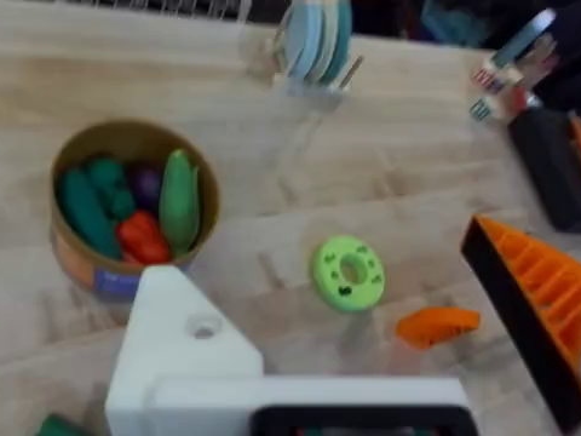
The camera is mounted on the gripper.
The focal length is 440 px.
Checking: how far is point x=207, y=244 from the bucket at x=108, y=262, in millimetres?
164 mm.

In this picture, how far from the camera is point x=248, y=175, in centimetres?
56.7 cm.

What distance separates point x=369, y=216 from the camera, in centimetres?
62.6 cm.

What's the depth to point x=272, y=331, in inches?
18.3 in.

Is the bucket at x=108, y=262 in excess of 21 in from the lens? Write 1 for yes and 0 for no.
0

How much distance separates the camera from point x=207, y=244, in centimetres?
48.6 cm.

